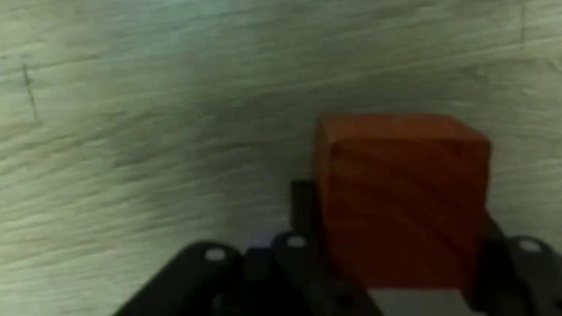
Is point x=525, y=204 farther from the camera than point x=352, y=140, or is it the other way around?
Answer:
point x=525, y=204
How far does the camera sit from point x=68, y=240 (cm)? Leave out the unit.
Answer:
18.4
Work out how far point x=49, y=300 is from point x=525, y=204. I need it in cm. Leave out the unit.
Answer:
16.9
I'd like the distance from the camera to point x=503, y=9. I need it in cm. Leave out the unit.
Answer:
17.4
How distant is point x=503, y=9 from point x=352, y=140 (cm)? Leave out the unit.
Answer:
7.8
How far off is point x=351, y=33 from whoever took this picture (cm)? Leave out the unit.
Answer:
17.3
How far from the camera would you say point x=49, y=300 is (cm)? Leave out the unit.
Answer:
18.9
